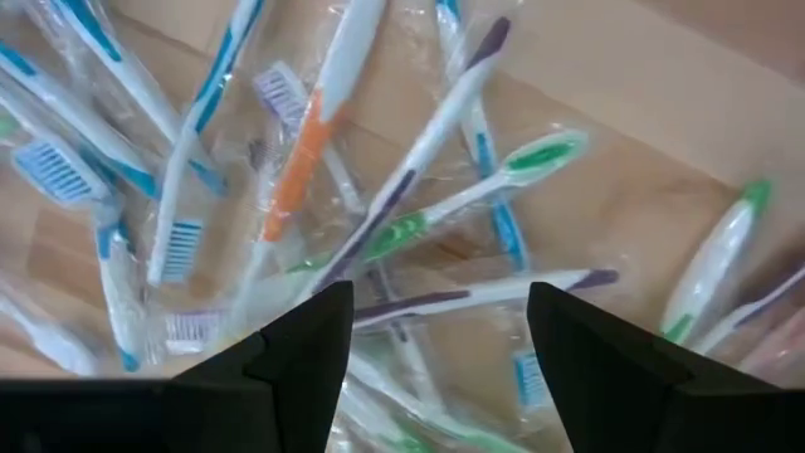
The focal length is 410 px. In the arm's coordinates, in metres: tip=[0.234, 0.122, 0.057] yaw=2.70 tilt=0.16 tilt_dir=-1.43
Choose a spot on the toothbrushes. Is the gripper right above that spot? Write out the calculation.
Toothbrushes: pixel (376, 215)
Spot straight below the gripper: (442, 237)
Error right in the image ≈ -0.027 m
Error up in the image ≈ 0.010 m
Image right, in the arm's axes = (cos(yaw), sin(yaw)) = (cos(2.70), sin(2.70)) = (-0.904, 0.427)
Image up, in the arm's axes = (-sin(yaw), cos(yaw)) = (-0.427, -0.904)
Move = error right × image right + error up × image up = -0.027 × (-0.904, 0.427) + 0.010 × (-0.427, -0.904) = (0.020, -0.021) m
Goal = tip + move = (0.234, 0.122) + (0.020, -0.021) = (0.254, 0.101) m
Distance to move = √(0.020² + (-0.021)²) = 0.029 m
Lined up (within 0.02 m)? 0.029 ≥ 0.02, so no
